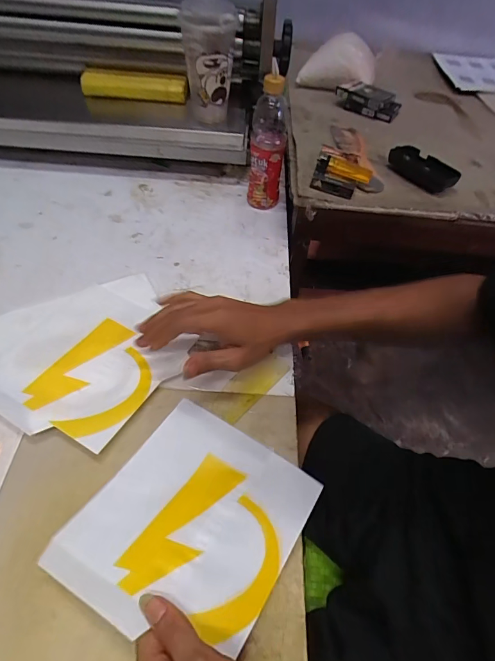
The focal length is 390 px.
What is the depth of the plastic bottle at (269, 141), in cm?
61.8
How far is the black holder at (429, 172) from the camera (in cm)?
58.5
